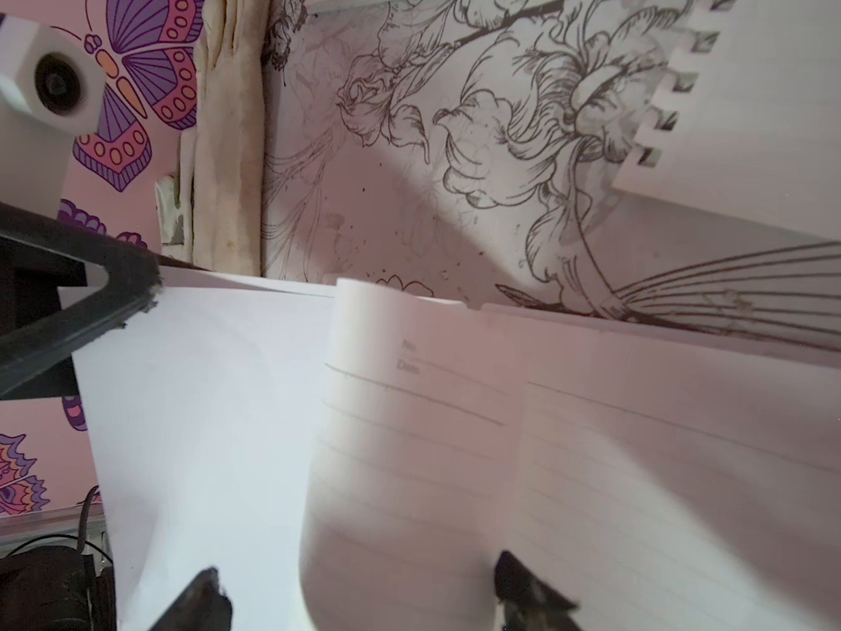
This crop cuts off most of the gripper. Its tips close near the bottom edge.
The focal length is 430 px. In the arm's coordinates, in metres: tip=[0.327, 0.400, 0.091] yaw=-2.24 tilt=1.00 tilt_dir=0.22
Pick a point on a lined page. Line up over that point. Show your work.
Lined page: at (750, 499)
Spot straight below the gripper: (547, 527)
Offset right in the picture ~ 0.053 m
Offset up in the picture ~ 0.018 m
Picture right, in the arm's axes = (cos(yaw), sin(yaw)) = (cos(-2.24), sin(-2.24)) = (-0.620, -0.784)
Picture up, in the arm's axes = (-sin(yaw), cos(yaw)) = (0.784, -0.620)
Move = offset right * picture right + offset up * picture up = 0.053 * (-0.620, -0.784) + 0.018 * (0.784, -0.620) = (-0.019, -0.053) m
Goal = tip + move = (0.327, 0.400) + (-0.019, -0.053) = (0.308, 0.347) m
Length of the move = sqrt((-0.019)**2 + (-0.053)**2) = 0.056 m
Lined up before moving (within 0.02 m)? 0.056 >= 0.02, so no
